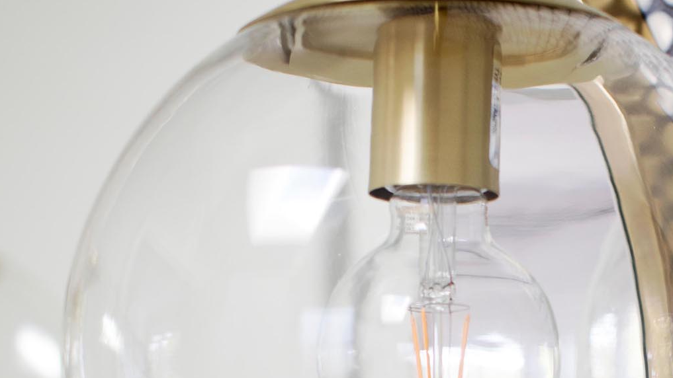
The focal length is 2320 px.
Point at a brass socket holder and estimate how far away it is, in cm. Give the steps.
Location: (435, 104)
Opposite edges: (432, 187), (439, 6)
Size in pixels = √((439 − 432)² + (187 − 6)²) = 181 px
Actual size ≈ 6.1 cm
Depth = focal length × actual size ÷ size in pixels = 2320 × 6.1 ÷ 181 = 78.2 cm
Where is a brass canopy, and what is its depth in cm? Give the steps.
Location: (379, 0)
Opposite edges: (243, 28), (610, 28)
Size in pixels = 610 − 243 = 367 px
Actual size ≈ 12.5 cm
Depth = focal length × actual size ÷ size in pixels = 2320 × 12.5 ÷ 367 = 79.0 cm
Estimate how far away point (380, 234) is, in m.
0.792
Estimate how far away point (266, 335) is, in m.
0.782
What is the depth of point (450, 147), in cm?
77.5
